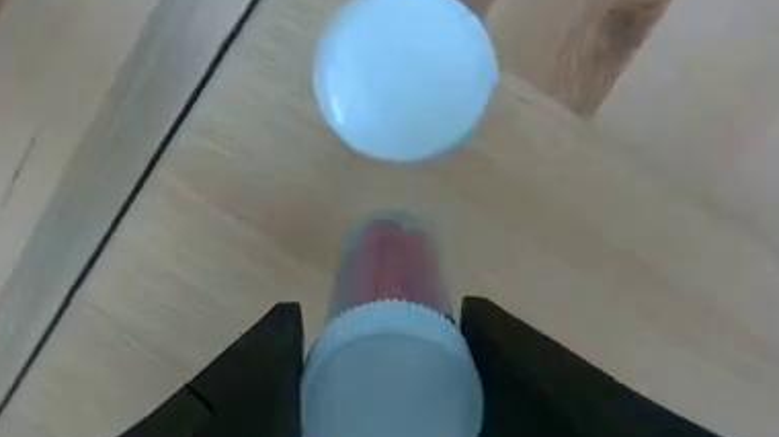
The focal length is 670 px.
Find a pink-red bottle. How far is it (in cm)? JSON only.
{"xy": [388, 261], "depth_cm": 11.2}
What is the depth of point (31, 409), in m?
0.233
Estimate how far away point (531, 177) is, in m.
0.198
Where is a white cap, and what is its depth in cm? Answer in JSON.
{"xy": [390, 427], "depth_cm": 8.8}
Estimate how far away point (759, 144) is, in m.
0.196
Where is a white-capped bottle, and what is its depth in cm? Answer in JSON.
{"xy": [408, 70], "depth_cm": 9.7}
